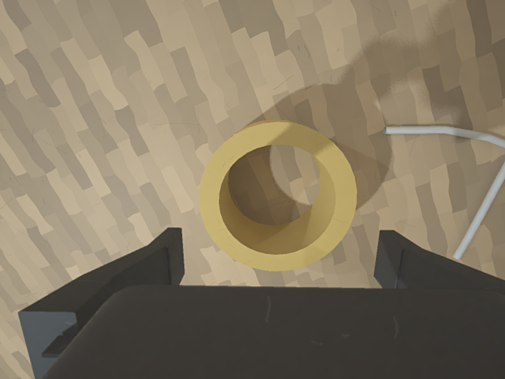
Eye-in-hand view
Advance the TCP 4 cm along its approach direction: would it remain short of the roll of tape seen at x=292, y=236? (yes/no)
Yes
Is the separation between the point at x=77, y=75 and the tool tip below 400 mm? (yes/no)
Yes
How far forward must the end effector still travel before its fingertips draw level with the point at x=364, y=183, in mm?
About 103 mm
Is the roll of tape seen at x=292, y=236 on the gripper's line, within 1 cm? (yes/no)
No
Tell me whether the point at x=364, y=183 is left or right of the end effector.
Right
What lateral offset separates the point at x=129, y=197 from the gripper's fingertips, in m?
Left 0.120 m
